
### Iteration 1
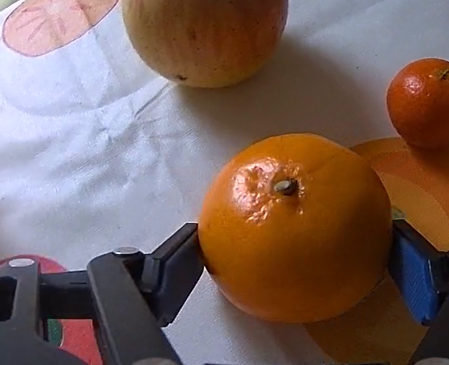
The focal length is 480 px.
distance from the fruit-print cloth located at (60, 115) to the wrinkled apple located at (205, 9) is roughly 9.8 centimetres
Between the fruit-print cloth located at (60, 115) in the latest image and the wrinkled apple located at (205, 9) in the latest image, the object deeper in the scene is the fruit-print cloth.
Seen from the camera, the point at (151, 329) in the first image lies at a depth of 7.8 centimetres.

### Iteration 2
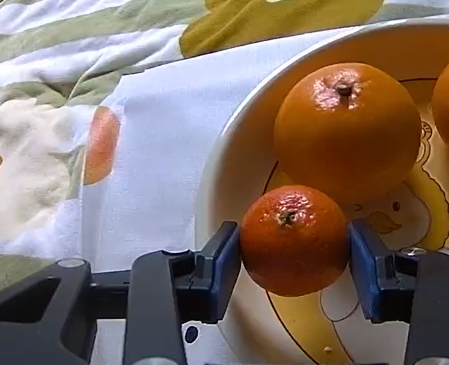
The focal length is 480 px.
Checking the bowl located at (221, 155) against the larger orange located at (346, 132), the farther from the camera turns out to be the bowl.

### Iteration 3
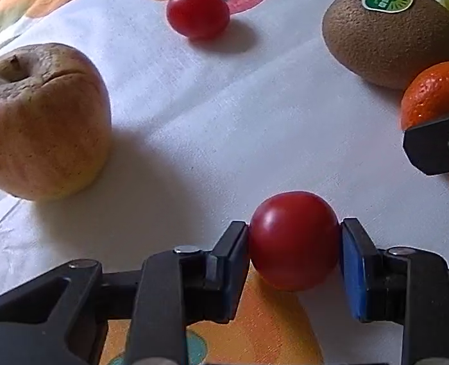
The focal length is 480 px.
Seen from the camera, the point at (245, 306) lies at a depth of 16.7 centimetres.
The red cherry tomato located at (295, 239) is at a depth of 14.0 centimetres.

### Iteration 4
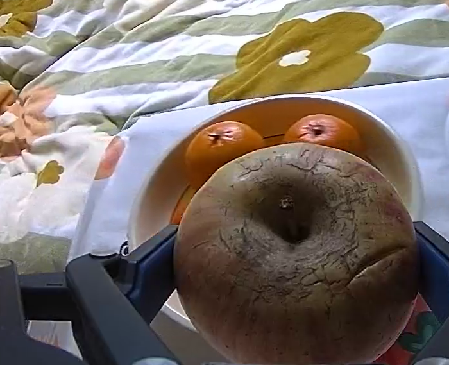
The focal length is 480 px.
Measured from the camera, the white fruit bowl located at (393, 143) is 30.8 centimetres away.
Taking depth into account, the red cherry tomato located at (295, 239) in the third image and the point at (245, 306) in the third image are 4.0 centimetres apart.
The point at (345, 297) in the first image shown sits 12.7 centimetres from the camera.
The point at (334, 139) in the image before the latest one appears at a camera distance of 19.4 centimetres.
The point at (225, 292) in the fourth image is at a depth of 11.2 centimetres.
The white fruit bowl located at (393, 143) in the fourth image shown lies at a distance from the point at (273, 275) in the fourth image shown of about 22.8 centimetres.
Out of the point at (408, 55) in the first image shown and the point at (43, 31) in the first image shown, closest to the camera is the point at (408, 55) in the first image shown.
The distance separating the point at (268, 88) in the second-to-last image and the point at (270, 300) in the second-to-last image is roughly 10.2 centimetres.
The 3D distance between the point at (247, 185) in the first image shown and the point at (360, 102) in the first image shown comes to 9.4 centimetres.
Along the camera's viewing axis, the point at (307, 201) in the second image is 14.3 centimetres out.
